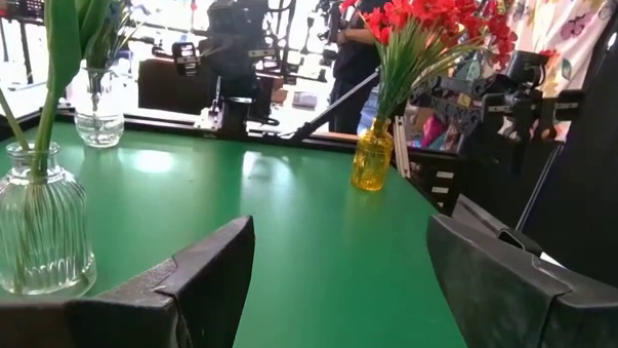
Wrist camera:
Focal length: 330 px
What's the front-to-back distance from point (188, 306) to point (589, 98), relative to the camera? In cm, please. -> 187.4 cm
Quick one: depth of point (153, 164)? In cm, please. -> 54.7 cm
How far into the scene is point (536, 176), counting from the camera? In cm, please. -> 225.6 cm
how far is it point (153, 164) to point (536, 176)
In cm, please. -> 250.0 cm
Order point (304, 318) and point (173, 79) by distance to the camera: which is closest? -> point (304, 318)
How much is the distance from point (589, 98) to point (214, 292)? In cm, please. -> 255.7 cm
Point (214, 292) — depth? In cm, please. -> 7.2 cm
